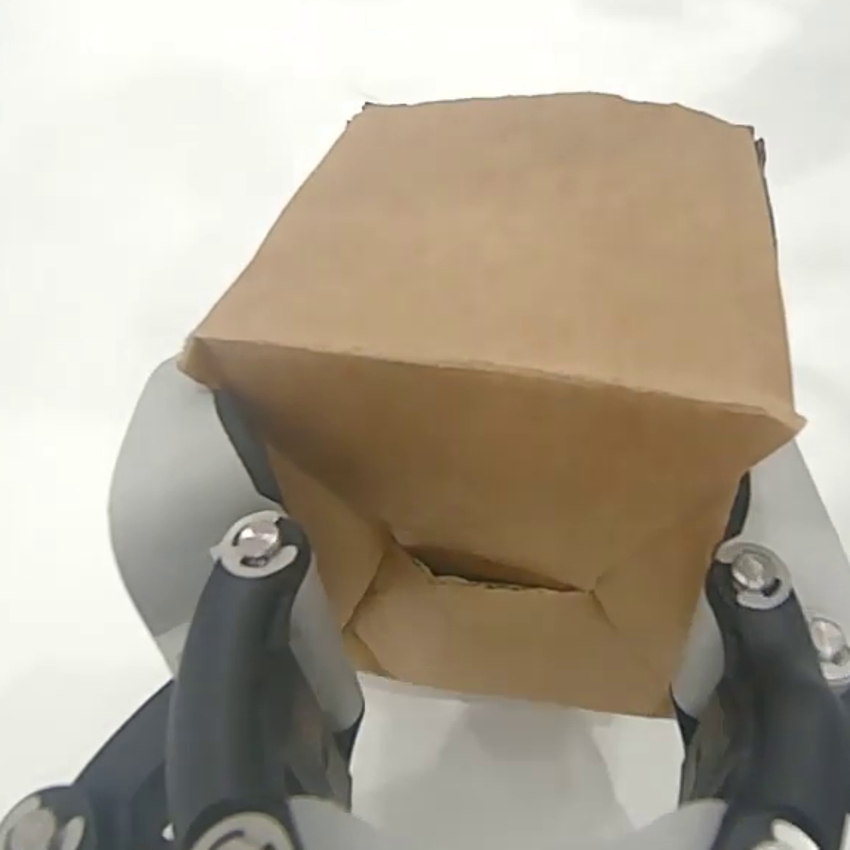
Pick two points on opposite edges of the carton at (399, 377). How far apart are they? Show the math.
Real span ≈ 7.9 cm
Endpoints: (182, 349), (802, 429)
Span in pixels = √((802 − 182)² + (429 − 349)²) = 625 px
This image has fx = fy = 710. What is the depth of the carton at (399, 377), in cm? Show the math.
Depth = focal length × real span / span in pixels = 710 × 7.9 / 625 = 9.0 cm
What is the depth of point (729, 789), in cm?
7.1
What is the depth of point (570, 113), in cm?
13.2
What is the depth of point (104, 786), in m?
0.07
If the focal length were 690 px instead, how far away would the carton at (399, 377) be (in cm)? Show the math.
Depth = focal length × real span / span in pixels = 690 × 7.9 / 625 = 8.7 cm
